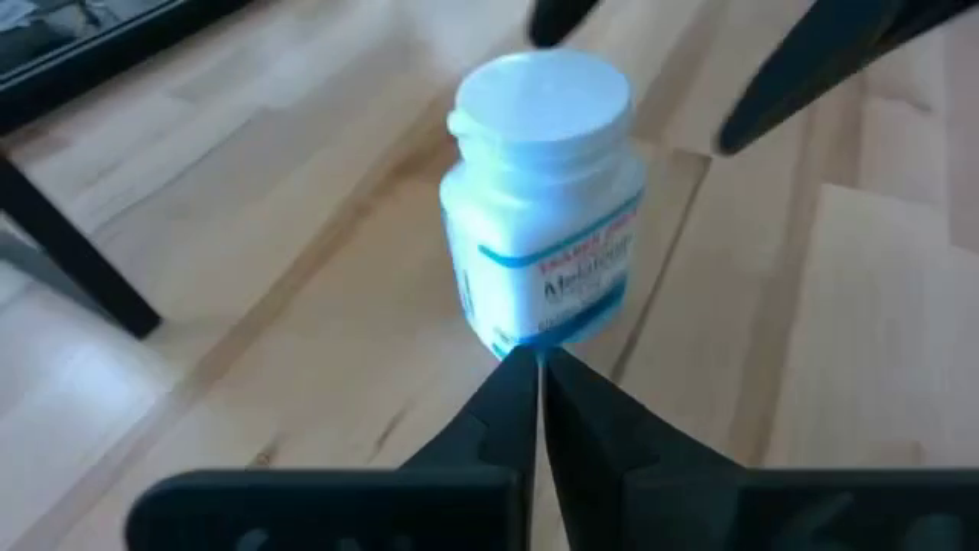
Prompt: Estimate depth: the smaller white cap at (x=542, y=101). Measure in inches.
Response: approx. 4.2 in

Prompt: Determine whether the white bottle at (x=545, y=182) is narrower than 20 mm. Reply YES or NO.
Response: NO

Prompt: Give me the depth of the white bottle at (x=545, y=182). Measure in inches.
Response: approx. 4.2 in

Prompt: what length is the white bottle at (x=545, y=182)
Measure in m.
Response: approx. 0.082 m

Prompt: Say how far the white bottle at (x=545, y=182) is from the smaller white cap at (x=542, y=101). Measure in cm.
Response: approx. 1.8 cm

